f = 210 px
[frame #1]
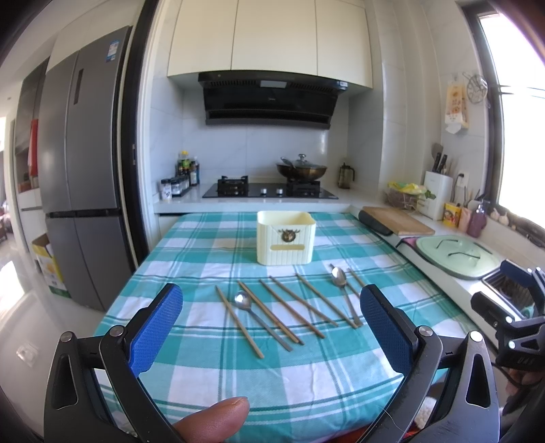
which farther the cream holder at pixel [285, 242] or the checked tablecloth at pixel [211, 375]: the cream holder
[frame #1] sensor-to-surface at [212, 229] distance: 82.3 centimeters
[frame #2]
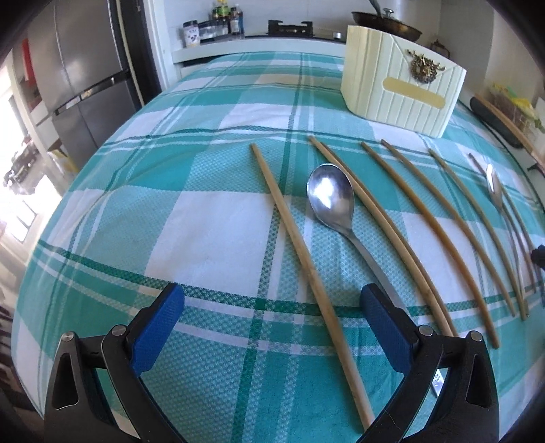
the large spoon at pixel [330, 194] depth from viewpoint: 13.0 centimeters
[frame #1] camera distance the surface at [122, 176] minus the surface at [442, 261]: 35.6 centimeters
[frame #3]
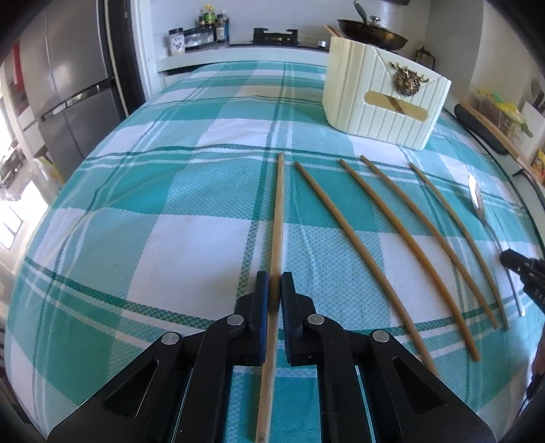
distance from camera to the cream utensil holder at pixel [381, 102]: 19.6 centimeters
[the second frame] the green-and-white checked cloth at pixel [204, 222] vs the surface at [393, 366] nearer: the surface at [393, 366]
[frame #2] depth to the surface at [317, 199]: 13.0 centimeters
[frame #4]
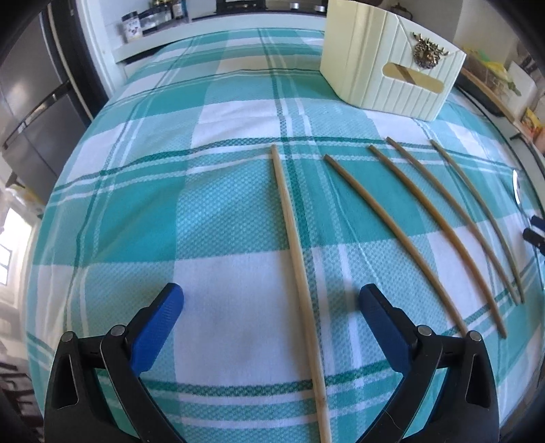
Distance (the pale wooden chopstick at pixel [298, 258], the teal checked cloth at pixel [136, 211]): 11.9 centimeters
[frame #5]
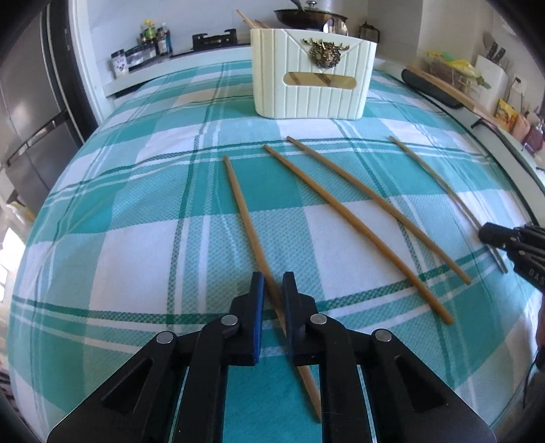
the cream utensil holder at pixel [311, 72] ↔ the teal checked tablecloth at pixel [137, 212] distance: 24.3 centimeters
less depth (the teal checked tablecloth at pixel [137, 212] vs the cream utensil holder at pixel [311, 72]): the teal checked tablecloth
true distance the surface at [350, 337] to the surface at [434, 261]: 12.1 centimeters
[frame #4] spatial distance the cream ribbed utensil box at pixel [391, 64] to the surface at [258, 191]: 19.1 centimeters
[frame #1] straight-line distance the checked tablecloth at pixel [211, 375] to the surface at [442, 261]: 63.1 centimeters
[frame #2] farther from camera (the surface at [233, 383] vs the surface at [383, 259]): the surface at [383, 259]
